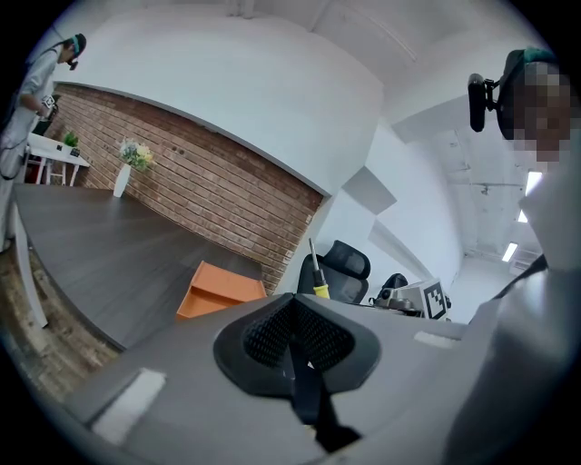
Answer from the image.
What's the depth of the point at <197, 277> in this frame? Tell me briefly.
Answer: Maybe 34.8 centimeters.
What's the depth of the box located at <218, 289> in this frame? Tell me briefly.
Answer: Maybe 36.7 centimeters.
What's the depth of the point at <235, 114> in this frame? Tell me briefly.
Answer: Maybe 66.1 centimeters.
